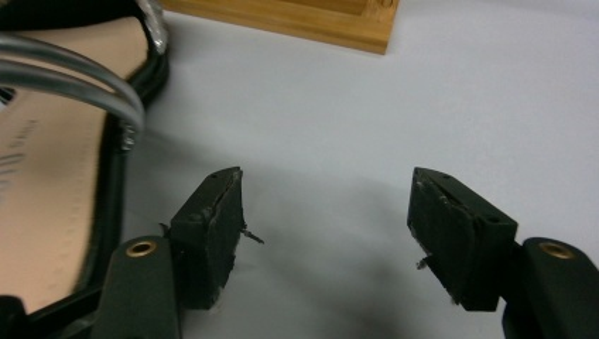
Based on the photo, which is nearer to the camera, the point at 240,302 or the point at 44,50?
the point at 44,50

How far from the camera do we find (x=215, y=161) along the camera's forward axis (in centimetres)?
14.4

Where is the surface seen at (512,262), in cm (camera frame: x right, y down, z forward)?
(4.6, 2.0, 6.6)

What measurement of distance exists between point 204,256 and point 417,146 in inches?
4.68

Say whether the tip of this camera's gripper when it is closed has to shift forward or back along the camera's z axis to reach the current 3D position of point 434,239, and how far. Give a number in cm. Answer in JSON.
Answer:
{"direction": "back", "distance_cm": 2.9}

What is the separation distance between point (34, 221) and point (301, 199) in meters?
0.089

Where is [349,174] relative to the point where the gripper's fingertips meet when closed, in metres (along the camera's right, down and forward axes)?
(0.014, -0.004, 0.029)

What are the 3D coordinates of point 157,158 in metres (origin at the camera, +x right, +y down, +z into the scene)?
(-0.067, -0.005, 0.145)

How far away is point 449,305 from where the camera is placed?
0.365ft

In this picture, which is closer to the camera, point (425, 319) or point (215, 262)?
point (215, 262)

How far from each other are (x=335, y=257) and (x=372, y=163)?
0.160 feet

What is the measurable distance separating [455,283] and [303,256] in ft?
0.197

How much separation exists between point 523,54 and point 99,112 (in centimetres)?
22.8

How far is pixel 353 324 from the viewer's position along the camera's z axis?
0.355ft

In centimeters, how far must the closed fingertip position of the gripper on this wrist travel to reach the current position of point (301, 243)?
2.7

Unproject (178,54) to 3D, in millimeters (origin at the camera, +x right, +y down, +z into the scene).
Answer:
(-73, -70, 185)

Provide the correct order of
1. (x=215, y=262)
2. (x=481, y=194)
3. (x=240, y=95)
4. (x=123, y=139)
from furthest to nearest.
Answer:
(x=240, y=95) > (x=481, y=194) > (x=123, y=139) > (x=215, y=262)

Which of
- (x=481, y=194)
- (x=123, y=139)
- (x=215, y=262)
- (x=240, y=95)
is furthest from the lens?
(x=240, y=95)

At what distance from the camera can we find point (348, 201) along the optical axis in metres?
0.134

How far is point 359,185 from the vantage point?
138mm

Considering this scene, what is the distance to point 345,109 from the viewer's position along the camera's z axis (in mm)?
162

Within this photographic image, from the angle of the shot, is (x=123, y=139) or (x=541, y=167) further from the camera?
(x=541, y=167)

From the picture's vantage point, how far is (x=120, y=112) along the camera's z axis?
88 mm

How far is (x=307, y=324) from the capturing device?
0.355 feet

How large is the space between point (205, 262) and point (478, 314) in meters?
0.101

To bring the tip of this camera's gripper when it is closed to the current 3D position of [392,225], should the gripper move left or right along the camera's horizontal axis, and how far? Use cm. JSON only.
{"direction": "right", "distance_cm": 3.0}

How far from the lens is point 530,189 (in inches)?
5.40
